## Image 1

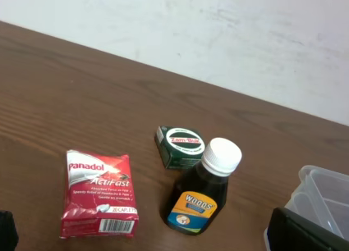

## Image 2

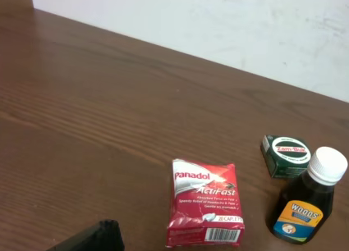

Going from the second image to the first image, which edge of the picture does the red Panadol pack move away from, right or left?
right
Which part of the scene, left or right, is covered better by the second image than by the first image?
left
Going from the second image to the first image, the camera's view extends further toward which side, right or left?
right
